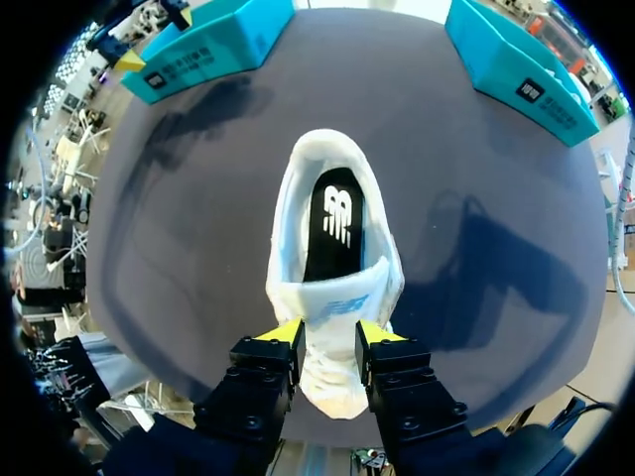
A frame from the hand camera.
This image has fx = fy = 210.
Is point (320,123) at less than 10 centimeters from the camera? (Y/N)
N
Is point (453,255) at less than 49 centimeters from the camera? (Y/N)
Y
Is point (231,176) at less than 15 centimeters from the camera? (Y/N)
N
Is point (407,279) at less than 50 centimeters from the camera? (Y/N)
Y
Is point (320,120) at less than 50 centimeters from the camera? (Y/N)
Y
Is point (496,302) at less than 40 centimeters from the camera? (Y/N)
Y
